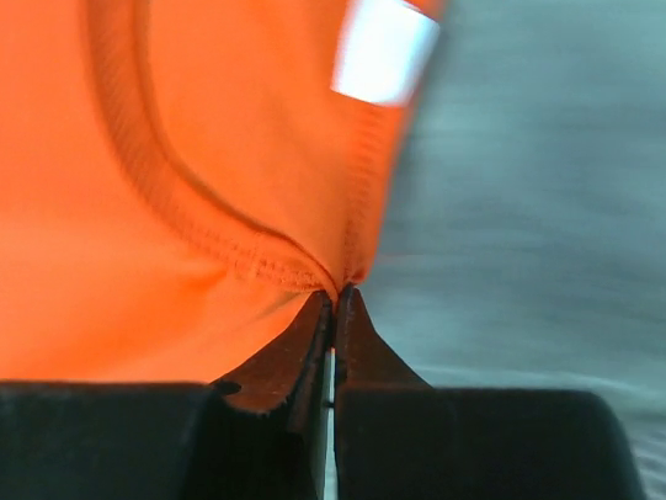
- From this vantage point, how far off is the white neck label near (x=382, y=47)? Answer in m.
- About 0.135 meters from the camera.
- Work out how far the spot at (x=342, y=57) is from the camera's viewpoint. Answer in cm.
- The spot at (x=342, y=57) sits about 13.9 centimeters away.
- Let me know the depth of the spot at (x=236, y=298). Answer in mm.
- 182 millimeters or so.
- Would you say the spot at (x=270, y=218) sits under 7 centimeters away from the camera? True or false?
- false
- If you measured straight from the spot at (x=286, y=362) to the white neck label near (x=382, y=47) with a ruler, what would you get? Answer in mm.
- The distance is about 93 millimeters.
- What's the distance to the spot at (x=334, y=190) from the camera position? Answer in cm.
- Maybe 16.0 centimeters.
